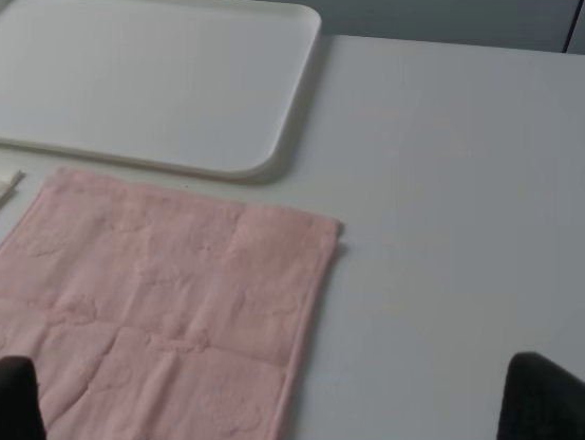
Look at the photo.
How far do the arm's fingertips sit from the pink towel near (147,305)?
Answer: 0.324 m
